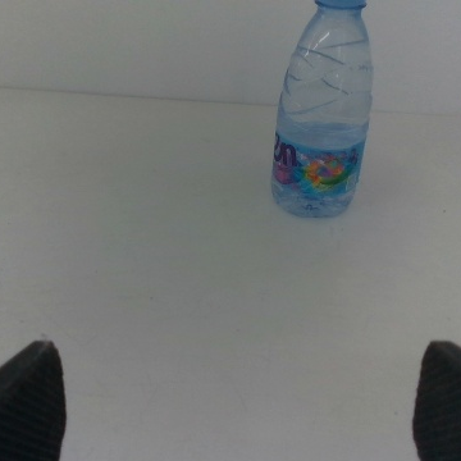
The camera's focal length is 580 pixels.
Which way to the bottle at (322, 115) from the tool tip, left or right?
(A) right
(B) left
(A) right
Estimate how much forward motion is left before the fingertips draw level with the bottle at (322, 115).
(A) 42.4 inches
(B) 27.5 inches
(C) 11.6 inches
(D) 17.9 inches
(C) 11.6 inches
